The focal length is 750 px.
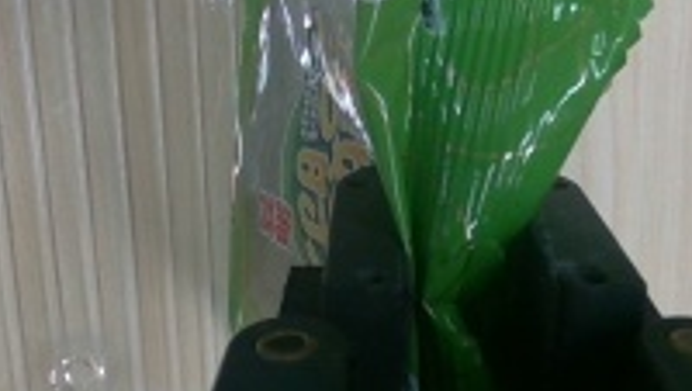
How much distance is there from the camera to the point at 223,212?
0.710 ft

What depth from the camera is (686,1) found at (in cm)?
24.3

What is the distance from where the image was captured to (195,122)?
208 mm

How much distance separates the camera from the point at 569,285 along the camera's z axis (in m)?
0.072

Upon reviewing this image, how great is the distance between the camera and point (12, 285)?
0.672 feet

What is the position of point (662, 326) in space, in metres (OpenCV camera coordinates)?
(0.031, 0.013, 0.073)

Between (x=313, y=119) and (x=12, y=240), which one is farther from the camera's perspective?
(x=12, y=240)

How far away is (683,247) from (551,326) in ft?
0.714

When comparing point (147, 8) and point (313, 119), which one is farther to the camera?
point (147, 8)

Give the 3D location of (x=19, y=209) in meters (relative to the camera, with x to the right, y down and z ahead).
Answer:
(-0.085, 0.004, 0.201)

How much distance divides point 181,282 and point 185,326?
14 mm

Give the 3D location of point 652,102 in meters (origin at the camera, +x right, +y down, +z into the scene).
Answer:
(0.104, -0.032, 0.248)

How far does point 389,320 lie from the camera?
0.242ft

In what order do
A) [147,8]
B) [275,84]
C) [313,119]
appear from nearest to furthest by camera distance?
[313,119] → [275,84] → [147,8]

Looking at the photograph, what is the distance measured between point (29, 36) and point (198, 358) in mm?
100

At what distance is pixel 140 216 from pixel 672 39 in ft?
0.586

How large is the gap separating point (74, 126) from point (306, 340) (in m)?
0.149

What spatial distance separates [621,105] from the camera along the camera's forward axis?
0.803 feet

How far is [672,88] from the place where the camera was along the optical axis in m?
0.249

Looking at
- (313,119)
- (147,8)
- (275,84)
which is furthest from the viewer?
(147,8)

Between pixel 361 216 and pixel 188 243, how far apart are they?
0.135 meters

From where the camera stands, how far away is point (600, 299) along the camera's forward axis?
72 millimetres
